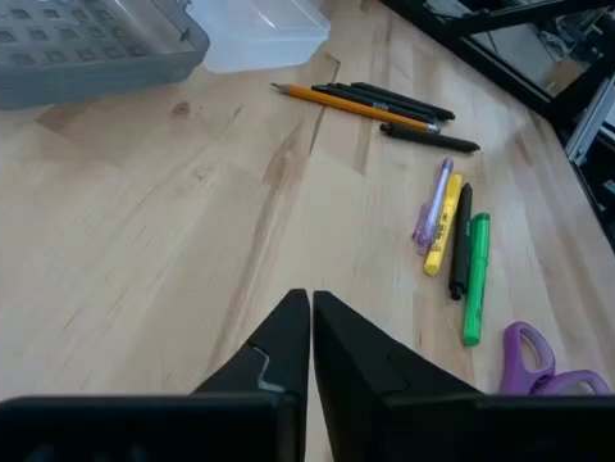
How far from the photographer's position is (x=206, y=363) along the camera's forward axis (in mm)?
159

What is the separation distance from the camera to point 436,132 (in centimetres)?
40.5

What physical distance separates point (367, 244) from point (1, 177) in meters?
0.190

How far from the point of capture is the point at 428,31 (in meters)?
0.655

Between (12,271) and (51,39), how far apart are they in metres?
0.137

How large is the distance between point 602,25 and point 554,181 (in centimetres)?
29.4

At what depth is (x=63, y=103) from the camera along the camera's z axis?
194mm

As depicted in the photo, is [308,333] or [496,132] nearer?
[308,333]

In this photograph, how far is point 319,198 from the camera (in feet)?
0.847

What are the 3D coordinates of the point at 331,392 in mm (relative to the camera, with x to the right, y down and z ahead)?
(5, 32, 83)

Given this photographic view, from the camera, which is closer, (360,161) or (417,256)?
(417,256)

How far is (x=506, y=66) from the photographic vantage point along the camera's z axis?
680mm

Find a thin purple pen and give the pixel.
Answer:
(431, 217)

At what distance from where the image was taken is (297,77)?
335 millimetres

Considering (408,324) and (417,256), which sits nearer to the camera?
(408,324)

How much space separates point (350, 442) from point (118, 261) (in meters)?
0.127

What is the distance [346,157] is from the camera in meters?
0.303

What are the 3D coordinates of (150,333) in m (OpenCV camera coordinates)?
(-0.060, 0.039, 0.155)
